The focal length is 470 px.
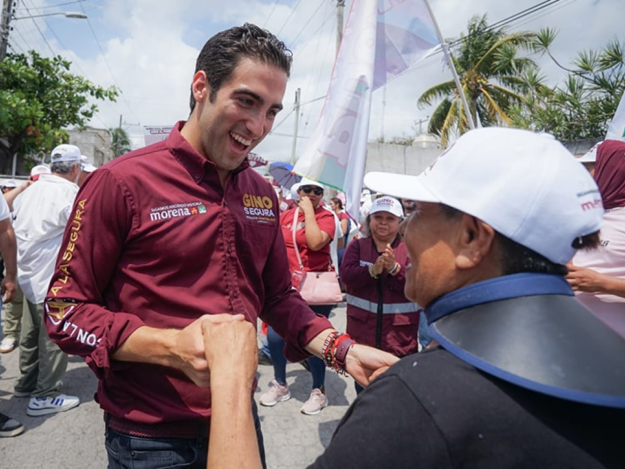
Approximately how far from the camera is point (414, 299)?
1285 mm

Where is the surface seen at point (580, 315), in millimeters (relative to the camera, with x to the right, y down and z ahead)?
(546, 165, 950)

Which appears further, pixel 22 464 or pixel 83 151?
pixel 83 151

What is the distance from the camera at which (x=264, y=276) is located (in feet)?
6.56

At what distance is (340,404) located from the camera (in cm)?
475

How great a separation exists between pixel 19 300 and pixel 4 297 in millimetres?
1324

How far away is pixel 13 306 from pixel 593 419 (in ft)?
20.1

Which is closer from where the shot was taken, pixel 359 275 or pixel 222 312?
pixel 222 312

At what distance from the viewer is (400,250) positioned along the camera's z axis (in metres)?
4.07

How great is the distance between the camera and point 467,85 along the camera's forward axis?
1939cm

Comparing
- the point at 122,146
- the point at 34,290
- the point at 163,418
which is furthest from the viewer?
the point at 122,146

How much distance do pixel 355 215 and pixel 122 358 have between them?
96.9 inches

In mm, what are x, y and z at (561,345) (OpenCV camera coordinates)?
(471, 211, 883)

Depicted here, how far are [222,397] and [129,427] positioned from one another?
716 mm

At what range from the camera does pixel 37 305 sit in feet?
14.2

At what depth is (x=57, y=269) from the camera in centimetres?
153

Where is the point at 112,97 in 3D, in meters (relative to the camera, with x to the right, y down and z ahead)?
(-5.76, -3.95, 13.66)

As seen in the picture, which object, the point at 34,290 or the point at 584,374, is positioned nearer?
the point at 584,374

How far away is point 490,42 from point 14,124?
57.2 ft

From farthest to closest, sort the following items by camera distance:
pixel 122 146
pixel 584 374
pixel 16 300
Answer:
1. pixel 122 146
2. pixel 16 300
3. pixel 584 374

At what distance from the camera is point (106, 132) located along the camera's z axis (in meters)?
53.1

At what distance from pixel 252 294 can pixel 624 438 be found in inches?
48.8

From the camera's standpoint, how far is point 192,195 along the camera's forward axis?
167 centimetres
